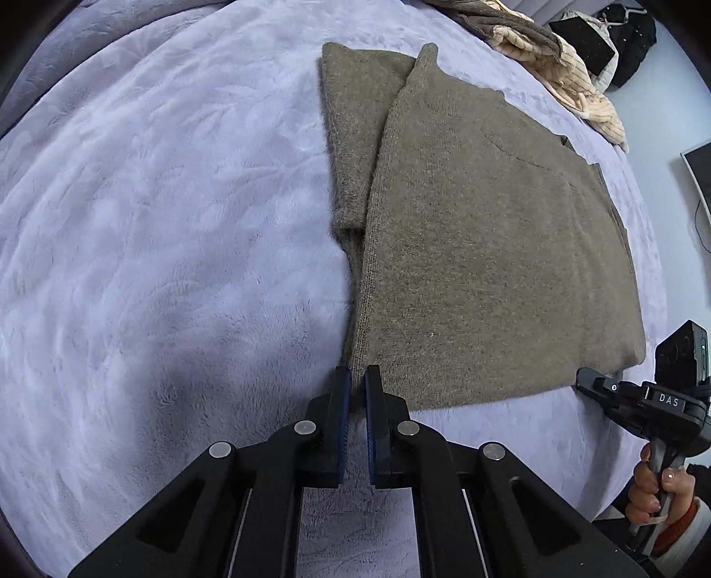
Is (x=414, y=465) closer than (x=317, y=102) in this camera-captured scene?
Yes

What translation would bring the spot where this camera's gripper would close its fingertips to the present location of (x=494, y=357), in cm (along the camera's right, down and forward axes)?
(7.7, -0.3, 0.8)

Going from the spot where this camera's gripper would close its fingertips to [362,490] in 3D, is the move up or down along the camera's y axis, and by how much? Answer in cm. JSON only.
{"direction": "down", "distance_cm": 5.3}

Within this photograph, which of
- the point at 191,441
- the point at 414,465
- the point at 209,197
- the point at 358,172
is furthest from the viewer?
the point at 358,172

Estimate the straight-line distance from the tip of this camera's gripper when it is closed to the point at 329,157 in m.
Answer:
0.12

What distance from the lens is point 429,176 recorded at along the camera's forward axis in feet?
0.47

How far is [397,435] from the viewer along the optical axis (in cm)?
7.4

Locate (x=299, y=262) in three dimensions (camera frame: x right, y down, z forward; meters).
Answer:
(-0.026, -0.018, 0.122)

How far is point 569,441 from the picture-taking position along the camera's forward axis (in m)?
0.15

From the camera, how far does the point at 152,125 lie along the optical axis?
10.1 centimetres

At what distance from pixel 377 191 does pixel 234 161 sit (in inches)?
2.98

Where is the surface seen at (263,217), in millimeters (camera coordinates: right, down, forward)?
(-44, -40, 120)

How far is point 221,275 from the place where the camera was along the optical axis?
10.9 cm

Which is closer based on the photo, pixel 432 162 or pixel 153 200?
pixel 153 200

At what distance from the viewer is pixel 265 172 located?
0.400ft

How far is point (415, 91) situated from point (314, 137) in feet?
0.34

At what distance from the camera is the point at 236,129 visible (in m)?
0.12

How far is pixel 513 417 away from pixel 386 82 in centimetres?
24.8

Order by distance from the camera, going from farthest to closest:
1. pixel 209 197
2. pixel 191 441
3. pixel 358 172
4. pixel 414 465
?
pixel 358 172, pixel 209 197, pixel 191 441, pixel 414 465

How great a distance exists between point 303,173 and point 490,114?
196mm

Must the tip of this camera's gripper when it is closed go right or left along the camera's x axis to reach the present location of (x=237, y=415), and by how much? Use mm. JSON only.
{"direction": "left", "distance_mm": 49}

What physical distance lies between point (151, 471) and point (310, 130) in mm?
193

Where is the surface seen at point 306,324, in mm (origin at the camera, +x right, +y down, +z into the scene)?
(-22, 10, 117)

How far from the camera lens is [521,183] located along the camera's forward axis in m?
0.17

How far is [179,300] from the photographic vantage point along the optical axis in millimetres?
100

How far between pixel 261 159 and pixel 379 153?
0.07m

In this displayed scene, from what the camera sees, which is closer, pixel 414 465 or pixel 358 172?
pixel 414 465
